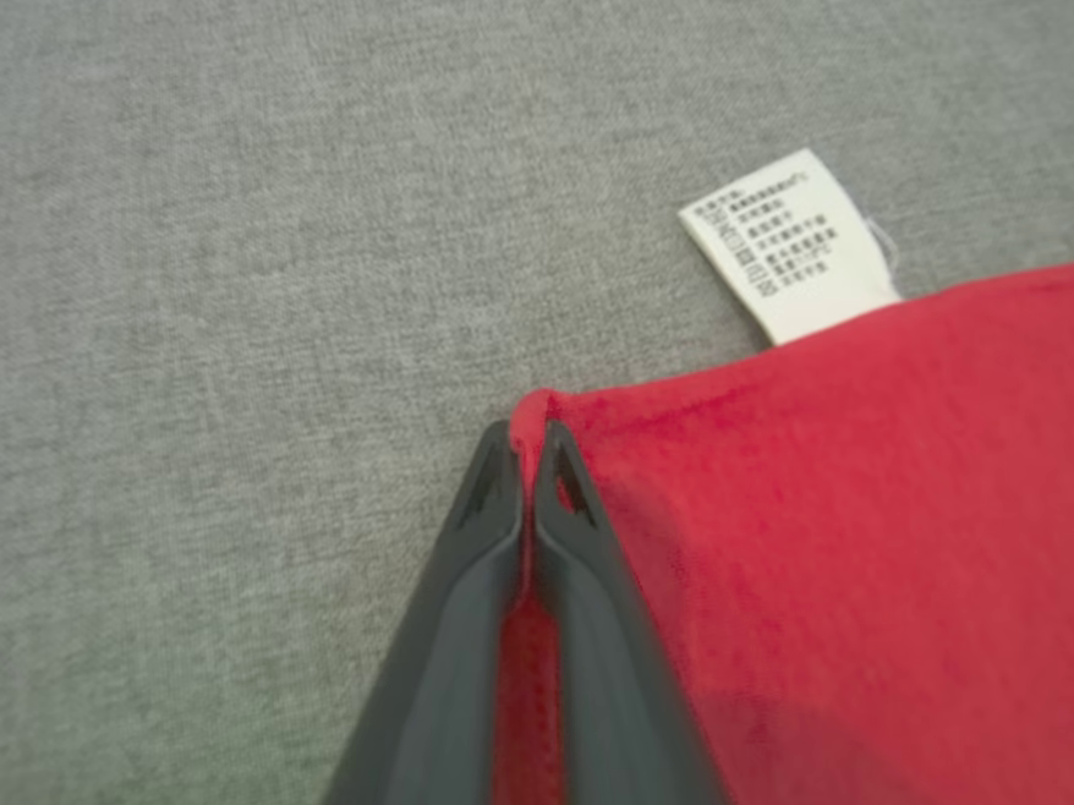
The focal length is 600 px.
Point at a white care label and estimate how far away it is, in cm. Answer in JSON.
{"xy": [789, 248], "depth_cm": 9.8}
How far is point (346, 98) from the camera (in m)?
0.107
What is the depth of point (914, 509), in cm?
9.0
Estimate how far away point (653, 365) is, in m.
0.094
